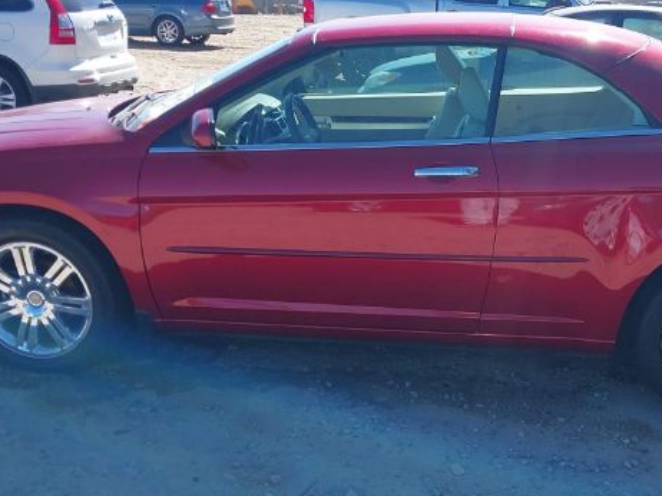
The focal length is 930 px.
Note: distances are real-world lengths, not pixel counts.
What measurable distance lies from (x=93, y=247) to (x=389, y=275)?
141 cm

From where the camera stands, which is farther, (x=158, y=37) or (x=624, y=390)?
(x=158, y=37)

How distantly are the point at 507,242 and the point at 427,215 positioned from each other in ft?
1.21

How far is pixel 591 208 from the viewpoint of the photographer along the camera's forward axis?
3.94 metres

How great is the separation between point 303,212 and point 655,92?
5.39 feet

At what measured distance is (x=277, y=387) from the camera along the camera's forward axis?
4.43 m

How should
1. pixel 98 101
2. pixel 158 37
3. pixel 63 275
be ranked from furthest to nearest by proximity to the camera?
pixel 158 37 > pixel 98 101 > pixel 63 275

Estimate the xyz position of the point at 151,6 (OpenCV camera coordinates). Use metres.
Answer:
(-4.09, -5.54, 22.43)

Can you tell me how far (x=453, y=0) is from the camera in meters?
14.5

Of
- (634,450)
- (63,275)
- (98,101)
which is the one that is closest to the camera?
(634,450)

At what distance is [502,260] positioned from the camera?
4.04 meters

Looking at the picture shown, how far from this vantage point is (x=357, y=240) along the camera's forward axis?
415 cm

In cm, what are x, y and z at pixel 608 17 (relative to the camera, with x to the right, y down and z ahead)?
(293, -244, 979)

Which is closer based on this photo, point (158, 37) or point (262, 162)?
point (262, 162)

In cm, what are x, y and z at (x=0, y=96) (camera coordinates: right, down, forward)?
(-350, -160, 1050)

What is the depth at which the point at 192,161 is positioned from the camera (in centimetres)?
432

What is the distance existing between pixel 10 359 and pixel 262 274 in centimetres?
135

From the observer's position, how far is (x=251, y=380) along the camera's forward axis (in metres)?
4.51

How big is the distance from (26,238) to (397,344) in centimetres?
181

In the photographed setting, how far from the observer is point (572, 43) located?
415 cm

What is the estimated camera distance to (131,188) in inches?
171

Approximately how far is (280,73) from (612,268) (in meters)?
1.73

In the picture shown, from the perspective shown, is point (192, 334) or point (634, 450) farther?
point (192, 334)
